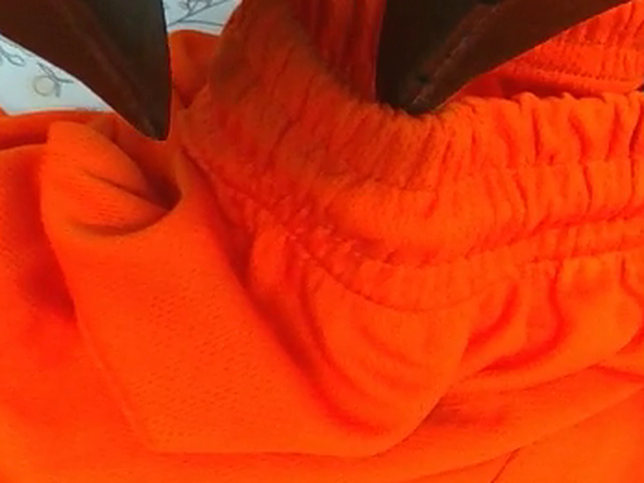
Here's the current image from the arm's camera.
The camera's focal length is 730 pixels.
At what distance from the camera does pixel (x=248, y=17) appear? The z-distance from the camera to pixel (x=248, y=17) is 15 cm.
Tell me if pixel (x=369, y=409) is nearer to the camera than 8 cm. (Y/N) N
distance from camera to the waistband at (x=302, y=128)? From where the picture was taken, the waistband at (x=302, y=128) is about 15 cm away.
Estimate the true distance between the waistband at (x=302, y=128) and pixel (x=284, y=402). The waistband at (x=302, y=128) and pixel (x=284, y=402) sit about 6 cm from each other.
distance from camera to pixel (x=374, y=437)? In this image, the depth of pixel (x=374, y=437) is roughly 16 cm.
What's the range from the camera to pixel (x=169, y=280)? The z-distance from the camera to pixel (x=169, y=280) is 16 cm.
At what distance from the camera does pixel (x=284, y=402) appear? In this image, the depth of pixel (x=284, y=402) is roughly 16 cm.
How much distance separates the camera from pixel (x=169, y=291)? Pixel (x=169, y=291) has a depth from the camera of 16 cm.
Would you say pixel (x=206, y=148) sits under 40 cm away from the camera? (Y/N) Y
